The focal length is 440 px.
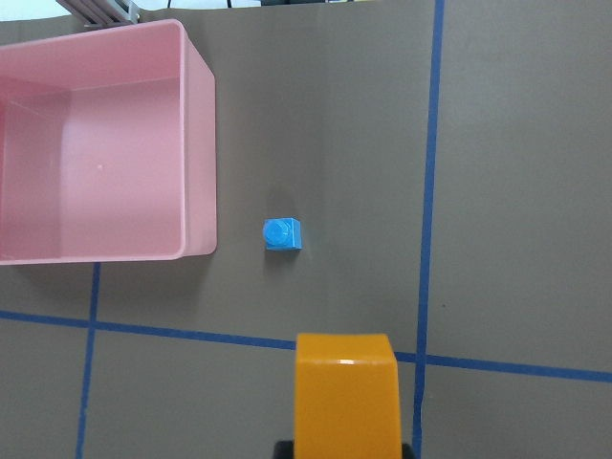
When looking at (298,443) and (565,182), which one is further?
(565,182)

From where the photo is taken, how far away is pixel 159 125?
54.9cm

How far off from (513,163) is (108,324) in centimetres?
50.0

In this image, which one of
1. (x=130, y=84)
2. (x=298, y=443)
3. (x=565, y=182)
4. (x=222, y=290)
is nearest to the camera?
(x=298, y=443)

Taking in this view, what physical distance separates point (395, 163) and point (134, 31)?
0.31m

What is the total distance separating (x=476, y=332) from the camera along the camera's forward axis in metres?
0.46

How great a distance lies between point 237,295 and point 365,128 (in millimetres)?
241

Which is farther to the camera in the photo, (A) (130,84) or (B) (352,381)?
(A) (130,84)

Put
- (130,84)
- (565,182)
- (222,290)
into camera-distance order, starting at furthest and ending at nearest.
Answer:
(130,84) → (222,290) → (565,182)

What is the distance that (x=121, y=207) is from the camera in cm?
54.8

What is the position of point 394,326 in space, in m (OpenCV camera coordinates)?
(0.093, 0.105, 0.473)

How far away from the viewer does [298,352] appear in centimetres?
14.9

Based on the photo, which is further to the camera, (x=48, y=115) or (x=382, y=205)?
(x=48, y=115)

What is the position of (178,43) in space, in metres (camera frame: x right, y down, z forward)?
(-0.140, -0.201, 0.481)

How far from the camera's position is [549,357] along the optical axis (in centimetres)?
44.1

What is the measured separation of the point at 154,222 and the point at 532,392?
455 millimetres

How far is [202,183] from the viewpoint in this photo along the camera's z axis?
1.572 feet

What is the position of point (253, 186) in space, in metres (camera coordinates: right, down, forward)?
(-0.063, -0.048, 0.520)

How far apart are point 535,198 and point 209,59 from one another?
408 mm

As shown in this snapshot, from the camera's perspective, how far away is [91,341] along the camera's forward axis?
0.54 metres

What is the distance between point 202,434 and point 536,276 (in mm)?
403

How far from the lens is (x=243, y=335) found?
50.5 centimetres

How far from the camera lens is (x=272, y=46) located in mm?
533
